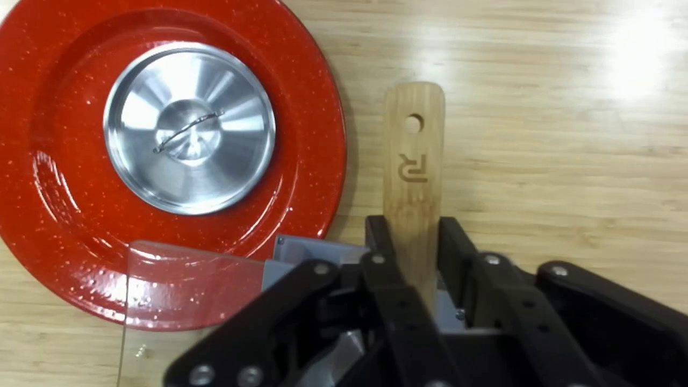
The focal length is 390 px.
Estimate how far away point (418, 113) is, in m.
0.155
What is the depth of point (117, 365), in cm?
30.6
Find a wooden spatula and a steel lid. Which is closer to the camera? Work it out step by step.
Wooden spatula: at (414, 104), depth ≈ 15.4 cm
Steel lid: at (187, 105), depth ≈ 28.1 cm
Compare the depths: 15.4 < 28.1
Closer: wooden spatula
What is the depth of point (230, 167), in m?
0.286
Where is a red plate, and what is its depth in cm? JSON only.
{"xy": [75, 215], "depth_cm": 29.0}
